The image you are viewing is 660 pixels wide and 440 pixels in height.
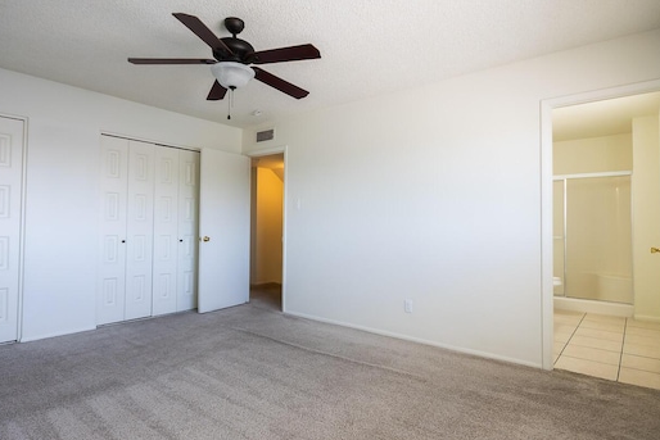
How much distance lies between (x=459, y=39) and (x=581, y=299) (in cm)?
410

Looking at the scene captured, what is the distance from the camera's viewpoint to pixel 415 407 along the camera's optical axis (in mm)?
2200

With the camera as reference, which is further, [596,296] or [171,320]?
[596,296]

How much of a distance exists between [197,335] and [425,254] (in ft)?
7.90

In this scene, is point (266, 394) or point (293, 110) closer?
point (266, 394)

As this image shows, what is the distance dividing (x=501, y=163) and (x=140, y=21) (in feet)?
9.66

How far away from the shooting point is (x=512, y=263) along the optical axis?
2.94 m

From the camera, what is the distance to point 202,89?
3.57m

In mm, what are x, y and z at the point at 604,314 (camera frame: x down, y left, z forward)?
(1211, -3509, 4555)

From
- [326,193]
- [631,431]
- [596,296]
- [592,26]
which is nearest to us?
[631,431]

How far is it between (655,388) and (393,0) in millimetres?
3149

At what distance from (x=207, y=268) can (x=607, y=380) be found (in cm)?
414

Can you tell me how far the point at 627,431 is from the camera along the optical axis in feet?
6.43

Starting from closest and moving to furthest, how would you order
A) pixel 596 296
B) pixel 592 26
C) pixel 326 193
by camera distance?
pixel 592 26 → pixel 326 193 → pixel 596 296

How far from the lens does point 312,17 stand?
2.33 meters

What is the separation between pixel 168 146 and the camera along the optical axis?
14.6 ft

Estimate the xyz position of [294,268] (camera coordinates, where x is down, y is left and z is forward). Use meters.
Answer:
(0.61, 0.45, 4.46)

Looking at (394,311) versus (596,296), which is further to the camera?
(596,296)

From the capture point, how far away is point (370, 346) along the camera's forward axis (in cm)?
330

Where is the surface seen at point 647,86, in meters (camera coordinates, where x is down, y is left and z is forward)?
(-0.93, -2.21, 2.43)

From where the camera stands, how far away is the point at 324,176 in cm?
417

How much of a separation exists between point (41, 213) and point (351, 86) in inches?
129

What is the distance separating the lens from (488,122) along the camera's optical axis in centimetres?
305
